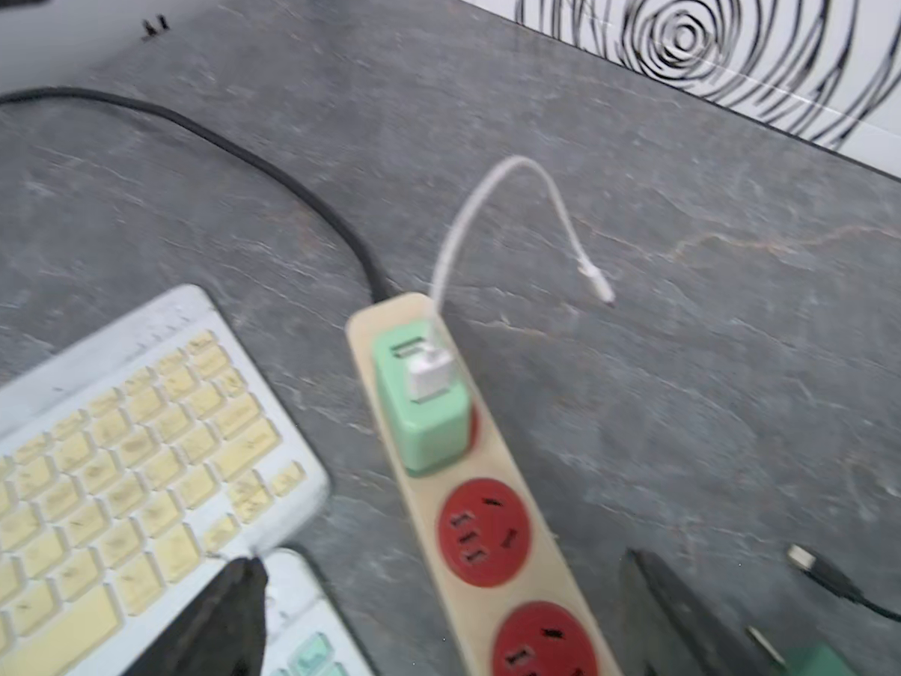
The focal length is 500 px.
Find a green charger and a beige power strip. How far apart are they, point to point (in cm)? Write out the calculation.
Green charger: pixel (429, 427), depth: about 17.1 cm
Beige power strip: pixel (480, 607), depth: about 18.1 cm
Offset across the image: about 6.6 cm
Depth offset = 18.1 - 17.1 = 1.0 cm
Total distance = sqrt(offset across the image^2 + depth offset^2) = sqrt(6.6^2 + 1.0^2) = 6.7 cm
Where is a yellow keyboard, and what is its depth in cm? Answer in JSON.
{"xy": [35, 567], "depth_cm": 21.0}
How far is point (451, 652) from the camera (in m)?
0.197
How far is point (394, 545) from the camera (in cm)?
21.8
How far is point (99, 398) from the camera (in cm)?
25.2
